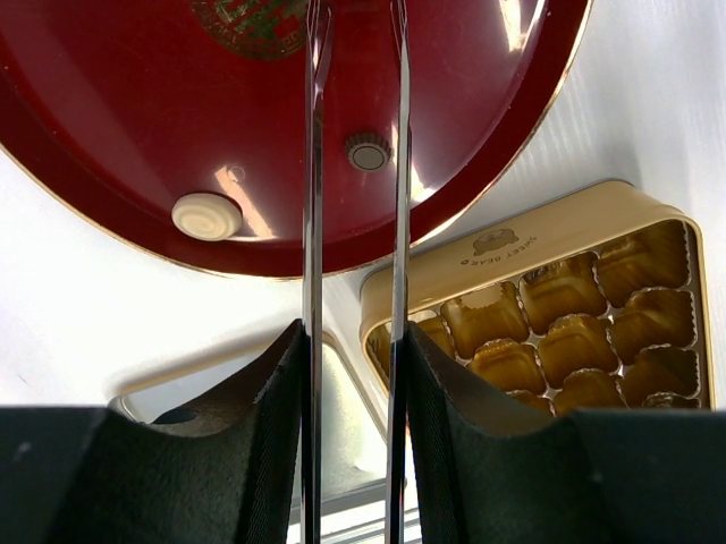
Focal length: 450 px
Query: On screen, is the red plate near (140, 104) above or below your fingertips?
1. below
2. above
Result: 2
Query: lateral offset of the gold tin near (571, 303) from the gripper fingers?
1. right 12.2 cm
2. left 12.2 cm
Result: 1
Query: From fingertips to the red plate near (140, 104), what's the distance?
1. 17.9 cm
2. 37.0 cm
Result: 1
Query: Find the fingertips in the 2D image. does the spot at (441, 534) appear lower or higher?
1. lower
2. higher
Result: 1
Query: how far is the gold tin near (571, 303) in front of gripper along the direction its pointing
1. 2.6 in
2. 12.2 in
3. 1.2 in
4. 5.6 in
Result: 1
